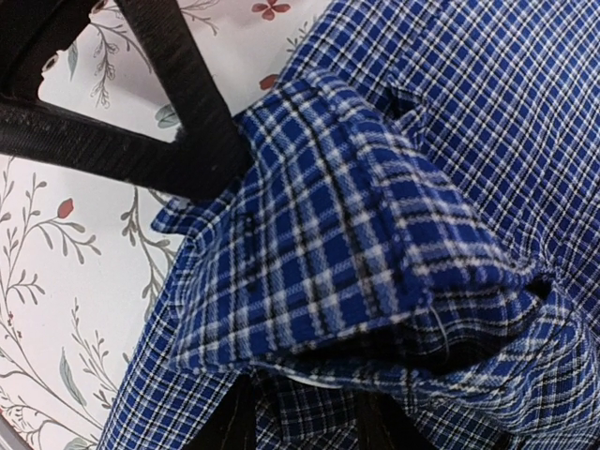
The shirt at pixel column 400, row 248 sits 3 in from the gripper's fingertips.
